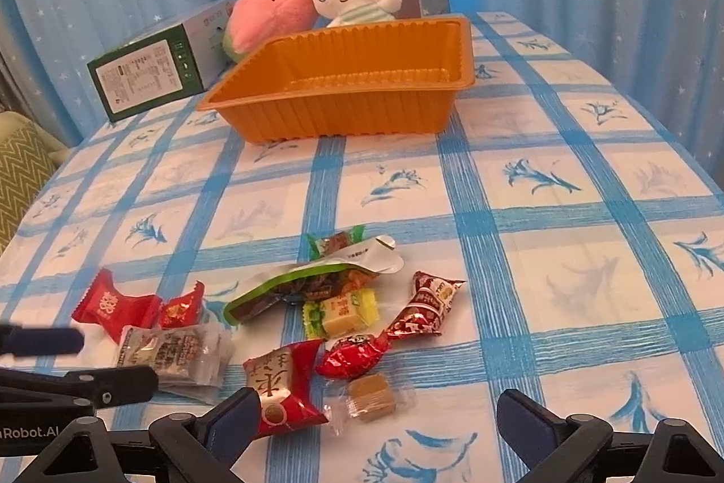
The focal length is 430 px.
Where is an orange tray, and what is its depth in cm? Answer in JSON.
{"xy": [345, 99], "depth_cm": 34.9}
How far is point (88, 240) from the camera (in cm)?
37.0
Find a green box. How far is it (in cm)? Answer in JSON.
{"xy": [153, 76], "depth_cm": 55.0}
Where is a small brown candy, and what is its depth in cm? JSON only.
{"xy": [374, 397], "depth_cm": 20.7}
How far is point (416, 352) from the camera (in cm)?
23.3
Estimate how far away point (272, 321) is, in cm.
26.3
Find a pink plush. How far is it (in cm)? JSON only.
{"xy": [272, 14], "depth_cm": 55.3}
